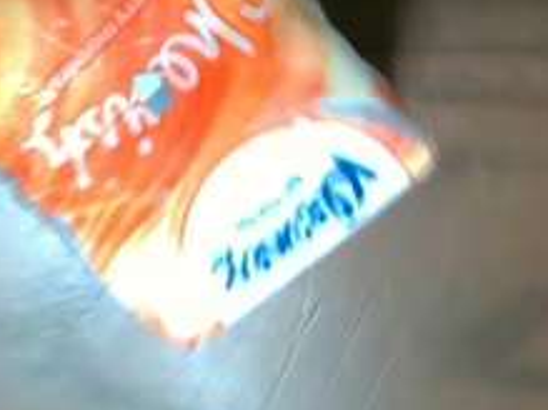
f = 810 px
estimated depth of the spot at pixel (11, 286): 16.6 cm
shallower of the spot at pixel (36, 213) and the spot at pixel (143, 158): the spot at pixel (143, 158)
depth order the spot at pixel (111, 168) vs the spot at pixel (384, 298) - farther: the spot at pixel (384, 298)
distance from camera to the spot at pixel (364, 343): 17.9 cm
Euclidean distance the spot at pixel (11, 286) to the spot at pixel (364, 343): 7.7 cm
